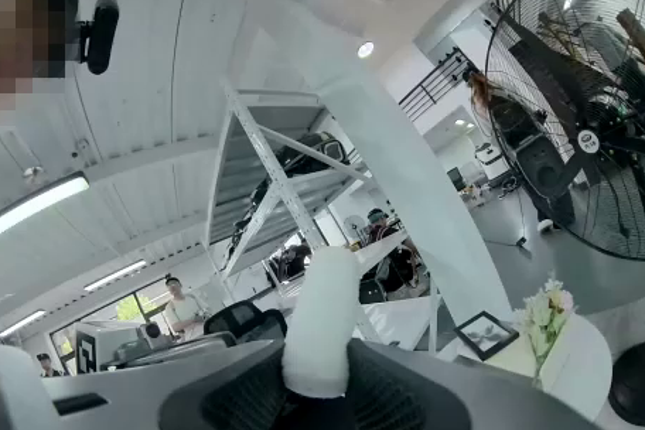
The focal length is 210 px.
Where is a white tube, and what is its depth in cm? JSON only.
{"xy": [321, 301], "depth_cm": 10.9}
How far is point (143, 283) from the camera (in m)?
3.854
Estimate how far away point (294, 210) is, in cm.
71.3
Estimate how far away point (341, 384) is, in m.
0.094
